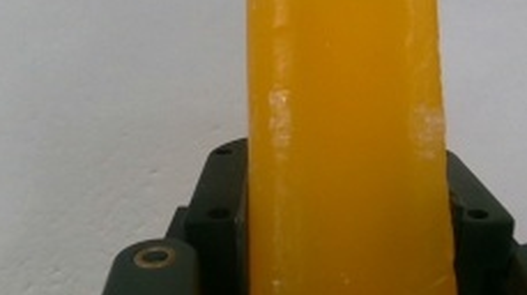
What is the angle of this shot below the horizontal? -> 74 deg
